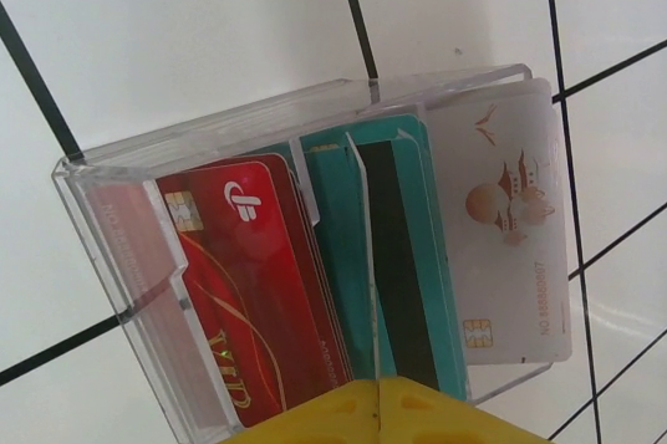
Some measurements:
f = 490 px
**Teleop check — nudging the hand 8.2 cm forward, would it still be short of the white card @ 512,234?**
No

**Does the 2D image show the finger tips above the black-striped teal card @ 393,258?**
No

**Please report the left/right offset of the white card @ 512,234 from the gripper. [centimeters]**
4.1 cm right

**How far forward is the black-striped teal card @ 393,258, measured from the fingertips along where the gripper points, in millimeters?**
Approx. 50 mm

